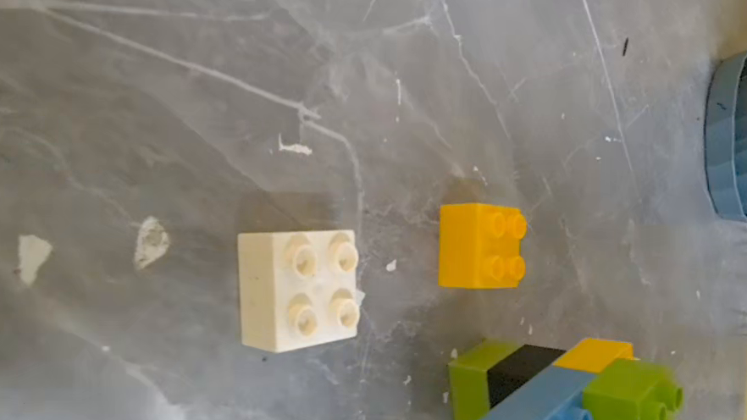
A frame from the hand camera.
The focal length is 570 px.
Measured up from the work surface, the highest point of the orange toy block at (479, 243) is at 23 millimeters.
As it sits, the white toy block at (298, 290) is 23 millimeters tall.
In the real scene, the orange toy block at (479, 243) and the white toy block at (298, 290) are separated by 93 millimeters, point to point.
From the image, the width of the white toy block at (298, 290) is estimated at 35 millimeters.
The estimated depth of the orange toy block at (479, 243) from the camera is 222 millimeters.
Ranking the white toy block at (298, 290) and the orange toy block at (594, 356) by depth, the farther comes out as the orange toy block.
